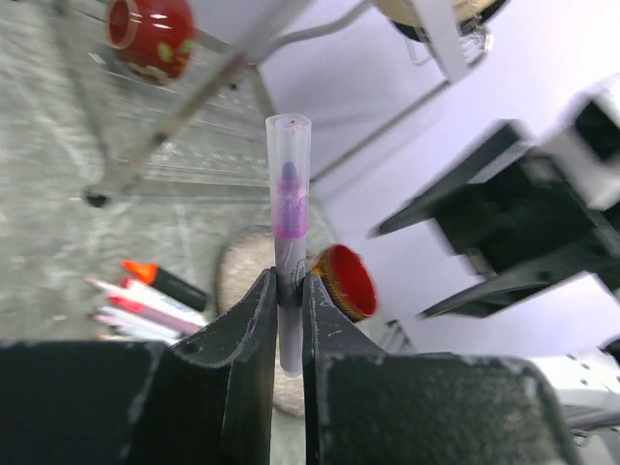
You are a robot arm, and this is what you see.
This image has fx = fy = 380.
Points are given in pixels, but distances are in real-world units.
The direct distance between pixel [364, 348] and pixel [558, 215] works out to 10 inches.
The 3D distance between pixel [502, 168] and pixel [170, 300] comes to 13 inches.
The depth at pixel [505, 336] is 30 inches.
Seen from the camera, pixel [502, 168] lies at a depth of 11 inches.
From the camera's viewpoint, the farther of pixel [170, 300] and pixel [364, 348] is pixel [170, 300].
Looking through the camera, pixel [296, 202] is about 5 inches away.
